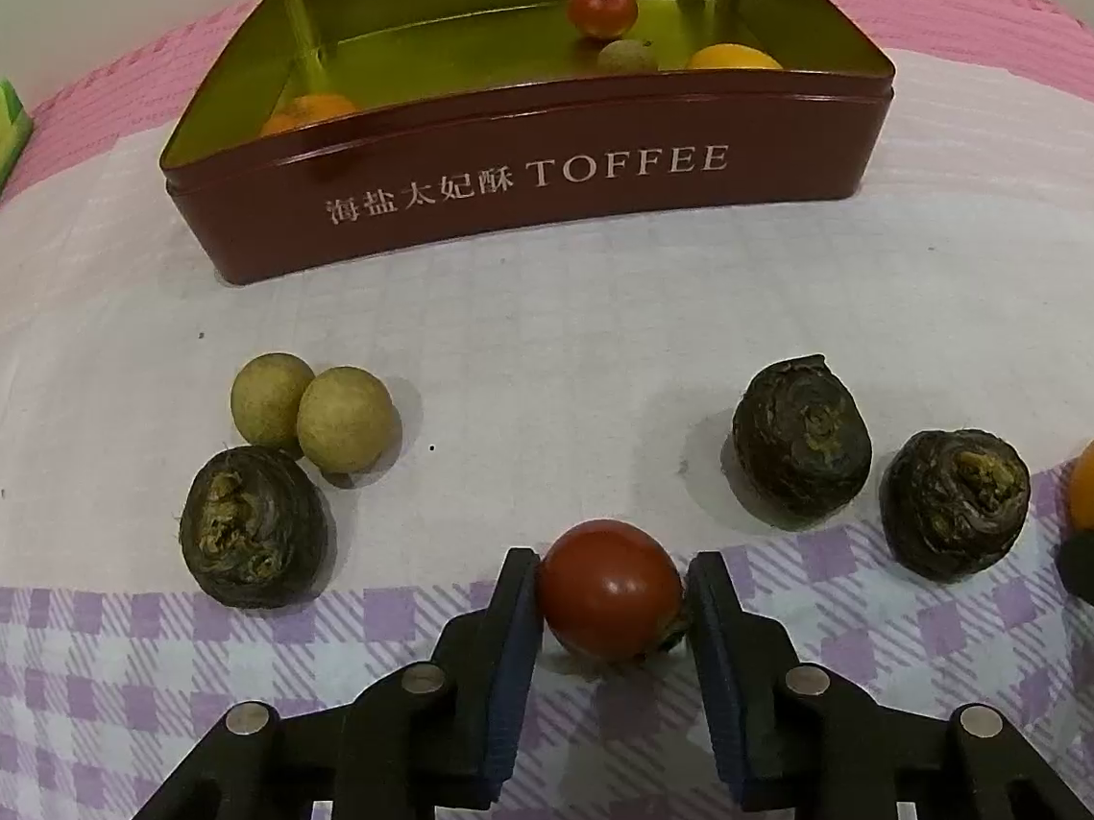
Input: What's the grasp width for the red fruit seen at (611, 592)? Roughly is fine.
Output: 1 inch
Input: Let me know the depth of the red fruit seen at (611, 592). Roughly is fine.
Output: 4 inches
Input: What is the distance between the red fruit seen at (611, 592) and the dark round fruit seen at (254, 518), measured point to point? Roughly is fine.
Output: 3 inches
